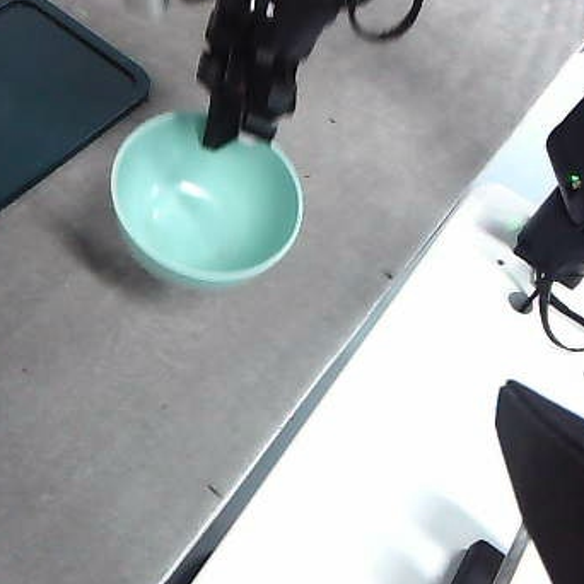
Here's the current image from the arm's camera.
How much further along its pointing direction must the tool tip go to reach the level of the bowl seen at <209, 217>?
Moving straight along its axis, the tool tip reaches the level of the bowl seen at <209, 217> after 40.8 cm.
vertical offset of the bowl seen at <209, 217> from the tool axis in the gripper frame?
The gripper's vertical error to the bowl seen at <209, 217>, expressed in its own frame, is 11.9 cm down.
